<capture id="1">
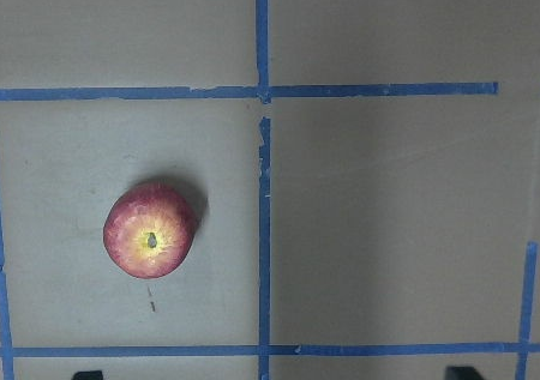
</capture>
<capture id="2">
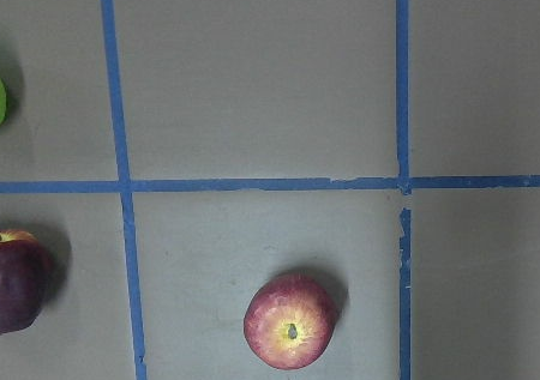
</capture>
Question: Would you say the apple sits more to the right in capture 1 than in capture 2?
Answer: no

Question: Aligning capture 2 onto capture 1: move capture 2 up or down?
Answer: up

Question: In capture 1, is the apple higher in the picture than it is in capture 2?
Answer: yes

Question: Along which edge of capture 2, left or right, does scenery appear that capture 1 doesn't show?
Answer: left

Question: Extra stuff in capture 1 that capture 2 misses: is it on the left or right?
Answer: right

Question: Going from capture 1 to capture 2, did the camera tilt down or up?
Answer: up

